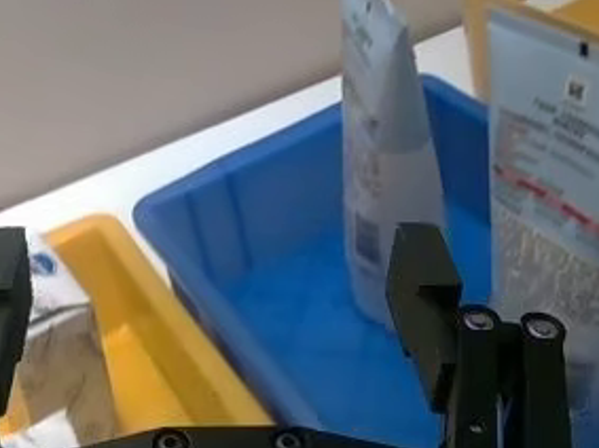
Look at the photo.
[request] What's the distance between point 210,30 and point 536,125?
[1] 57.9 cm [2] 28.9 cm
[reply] 2
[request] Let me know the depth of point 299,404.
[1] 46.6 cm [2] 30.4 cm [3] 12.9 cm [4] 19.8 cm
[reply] 2
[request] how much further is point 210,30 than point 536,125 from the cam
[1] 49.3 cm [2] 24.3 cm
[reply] 2
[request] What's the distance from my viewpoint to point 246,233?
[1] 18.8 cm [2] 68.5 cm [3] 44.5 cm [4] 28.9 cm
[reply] 3
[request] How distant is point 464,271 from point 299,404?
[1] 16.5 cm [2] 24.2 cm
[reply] 1
